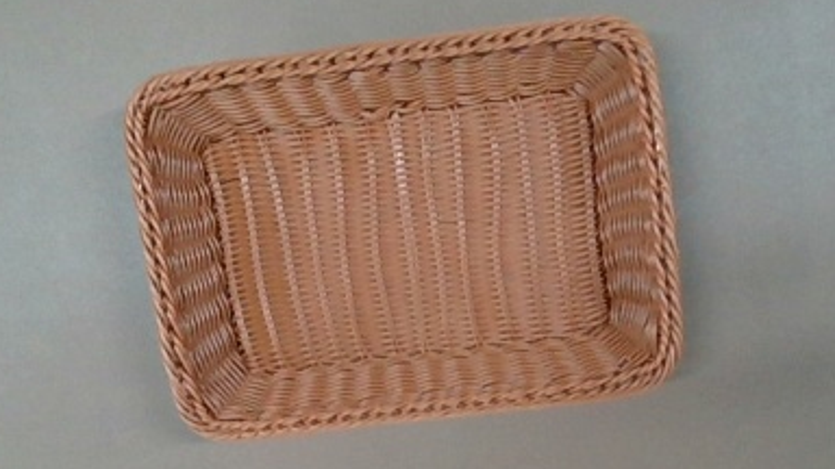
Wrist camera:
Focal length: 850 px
Q: Figure out the length of the basket. I need it in inches. Roughly is fine.
A: It's 14 inches long.
Q: Not the length, the width: how wide is the basket in inches? Roughly is fine.
A: Best guess: 10 inches.
Q: Estimate depth: the basket. I need it in inches. Roughly is fine.
A: Roughly 22 inches from the viewpoint.
